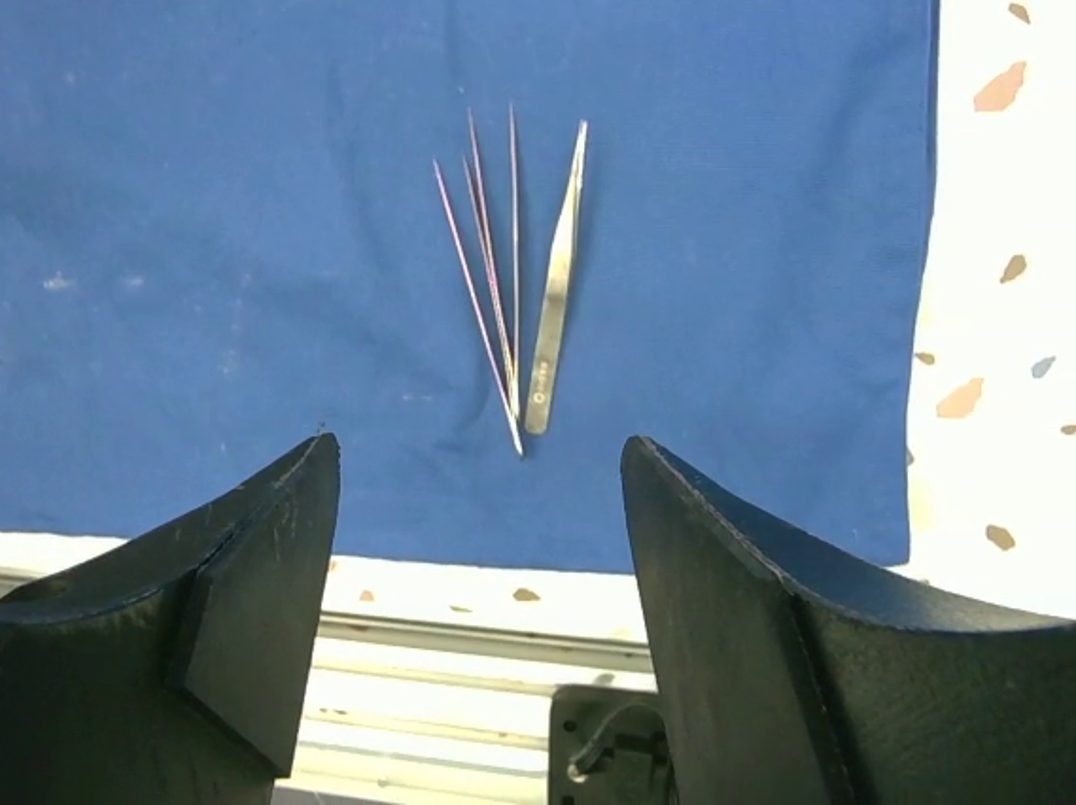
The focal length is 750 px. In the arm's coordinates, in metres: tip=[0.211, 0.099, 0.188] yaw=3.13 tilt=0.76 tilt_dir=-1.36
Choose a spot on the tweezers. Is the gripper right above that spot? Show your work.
Tweezers: at (556, 291)
Where the gripper would land: (565, 349)
Gap right in the image ~ -0.004 m
Gap up in the image ~ 0.025 m
Image right, in the arm's axes = (cos(yaw), sin(yaw)) = (cos(3.13), sin(3.13)) = (-1.000, 0.012)
Image up, in the arm's axes = (-sin(yaw), cos(yaw)) = (-0.012, -1.000)
Move = gap right * image right + gap up * image up = -0.004 * (-1.000, 0.012) + 0.025 * (-0.012, -1.000) = (0.004, -0.025) m
Goal = tip + move = (0.211, 0.099) + (0.004, -0.025) = (0.215, 0.074) m
Length of the move = sqrt(0.004**2 + (-0.025)**2) = 0.025 m
Lined up (within 0.02 m)? 0.025 >= 0.02, so no
